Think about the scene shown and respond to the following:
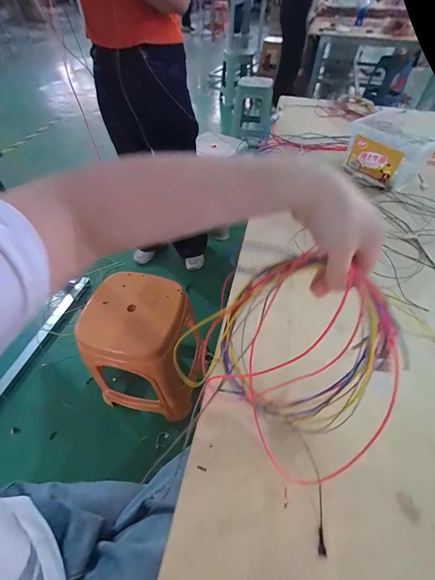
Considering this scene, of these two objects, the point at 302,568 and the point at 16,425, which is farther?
the point at 16,425

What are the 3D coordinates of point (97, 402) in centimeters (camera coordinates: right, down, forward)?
(-47.9, 44.9, 105.2)

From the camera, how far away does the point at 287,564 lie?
0.905 feet

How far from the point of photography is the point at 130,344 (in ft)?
2.314

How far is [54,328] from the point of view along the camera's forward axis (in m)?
1.169

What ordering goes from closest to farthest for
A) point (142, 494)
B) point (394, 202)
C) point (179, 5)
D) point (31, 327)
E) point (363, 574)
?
1. point (363, 574)
2. point (142, 494)
3. point (394, 202)
4. point (179, 5)
5. point (31, 327)

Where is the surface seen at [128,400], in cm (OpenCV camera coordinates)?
(-30.3, 37.5, 89.8)

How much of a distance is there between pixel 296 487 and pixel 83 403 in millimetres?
983

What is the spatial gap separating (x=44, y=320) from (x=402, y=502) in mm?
1340

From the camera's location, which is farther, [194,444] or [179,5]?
[179,5]

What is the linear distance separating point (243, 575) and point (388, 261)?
1.755ft

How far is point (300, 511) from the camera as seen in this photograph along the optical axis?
0.990ft

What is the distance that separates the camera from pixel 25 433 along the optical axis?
0.948m

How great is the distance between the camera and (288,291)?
50.9 cm

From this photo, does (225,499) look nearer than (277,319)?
Yes

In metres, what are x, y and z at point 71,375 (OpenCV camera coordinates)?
(-0.612, 0.356, 1.104)

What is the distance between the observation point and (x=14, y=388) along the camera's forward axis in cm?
102.8

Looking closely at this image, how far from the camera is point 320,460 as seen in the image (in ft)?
1.064

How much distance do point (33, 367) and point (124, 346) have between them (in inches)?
26.23

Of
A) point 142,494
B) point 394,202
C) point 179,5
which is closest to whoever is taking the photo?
point 142,494

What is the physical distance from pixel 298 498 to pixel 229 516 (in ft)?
0.270

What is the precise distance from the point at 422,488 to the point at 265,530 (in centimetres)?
20.1

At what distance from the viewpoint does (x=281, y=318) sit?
49.3 cm
